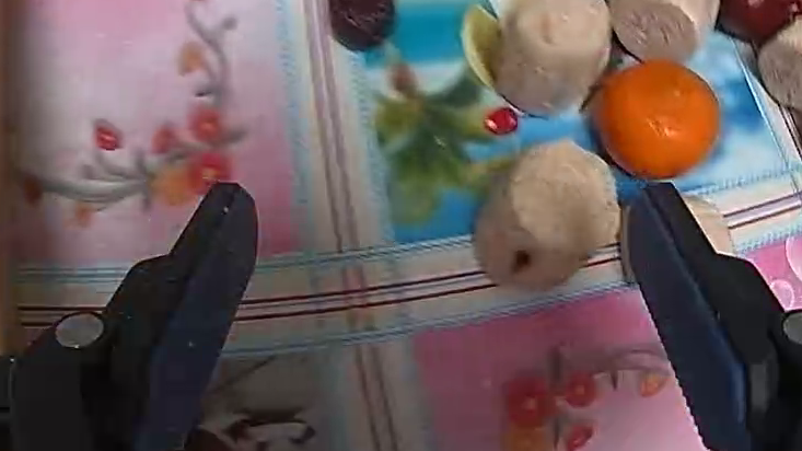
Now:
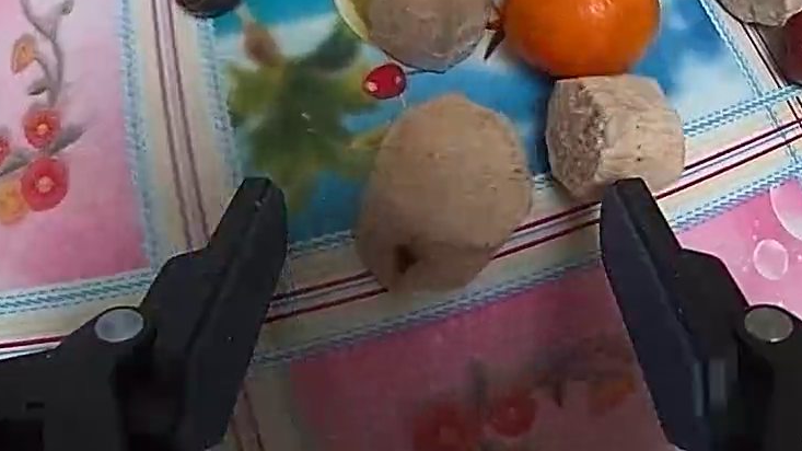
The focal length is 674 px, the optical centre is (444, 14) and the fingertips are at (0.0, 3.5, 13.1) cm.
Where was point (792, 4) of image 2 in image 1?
out of view
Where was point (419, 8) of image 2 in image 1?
[546, 70]
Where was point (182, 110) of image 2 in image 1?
[336, 126]
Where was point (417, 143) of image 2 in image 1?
[536, 175]
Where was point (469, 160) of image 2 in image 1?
[575, 192]
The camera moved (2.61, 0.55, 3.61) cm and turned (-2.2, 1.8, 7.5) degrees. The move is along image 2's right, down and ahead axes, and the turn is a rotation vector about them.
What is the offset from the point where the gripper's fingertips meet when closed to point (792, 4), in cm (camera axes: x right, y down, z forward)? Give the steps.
In image 1: out of view, so can't triangulate
Depth ≈ 15.3 cm
Right of the camera ≈ 8.7 cm
Down from the camera ≈ -0.2 cm
From the fingertips = (right, down, depth) - fingertips = (8.7, -0.2, 15.3) - (0.0, 3.5, 13.1) = (8.7, -3.7, 2.2) cm
Between the fingers? no
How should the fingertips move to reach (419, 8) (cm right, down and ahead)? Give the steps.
In image 1: (546, 70)
Lens distortion: small
Without the rotation = (546, 70) rotated by (2.2, -1.8, -7.5) degrees = (529, 32)
Shift in x = 529 - 419 = 110 px
Pixels from centre = 529 - 444 = 85 px
Depth = (focal length × move right - pixels from centre × move ahead) / shift = (674 × 2.61 - 85 × 3.61) / 110 = (1759.14 - 306.85) / 110 = 1452.29 / 110 = 13.2 cm
Right of the camera = (x - centre x) × depth / focal length = (419 - 444) × 13.2 / 674 = -0.5 cm
Down from the camera = (y - centre y) × depth / focal length = (8 - 14) × 13.2 / 674 = -0.1 cm
From the fingertips = (right, down, depth) - fingertips = (-0.5, -0.1, 13.2) - (0.0, 3.5, 13.1) = (-0.5, -3.6, 0.1) cm
Between the fingers? no
